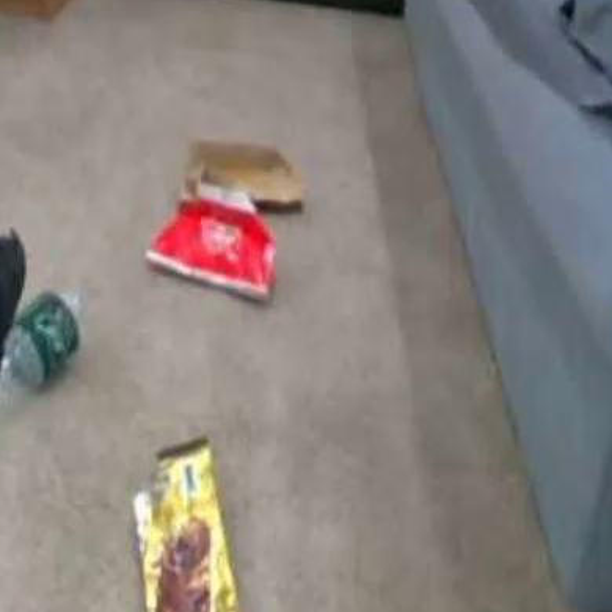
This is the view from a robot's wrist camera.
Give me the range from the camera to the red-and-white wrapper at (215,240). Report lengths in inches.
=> Depth: 39.0 inches.
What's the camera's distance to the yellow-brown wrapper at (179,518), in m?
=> Approximately 0.681 meters.
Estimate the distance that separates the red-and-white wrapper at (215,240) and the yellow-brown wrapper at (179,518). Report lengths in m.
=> Looks like 0.365 meters.
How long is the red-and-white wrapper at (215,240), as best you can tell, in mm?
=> Estimated 147 millimeters.
